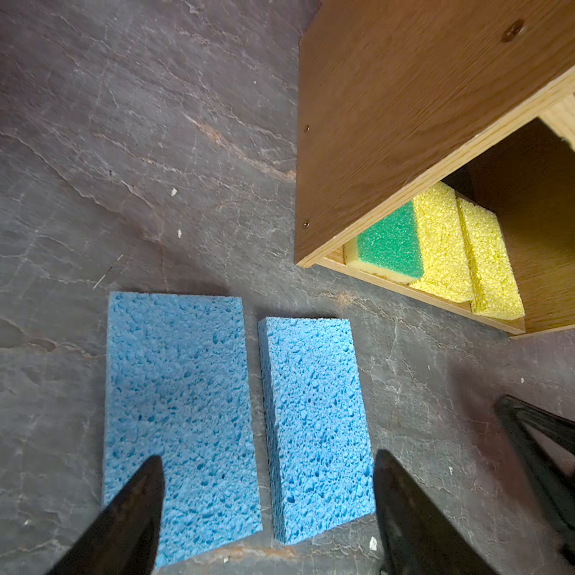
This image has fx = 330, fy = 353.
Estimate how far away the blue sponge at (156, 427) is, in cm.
16.7
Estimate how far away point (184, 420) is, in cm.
16.7
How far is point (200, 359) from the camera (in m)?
0.181
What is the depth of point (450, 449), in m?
0.283
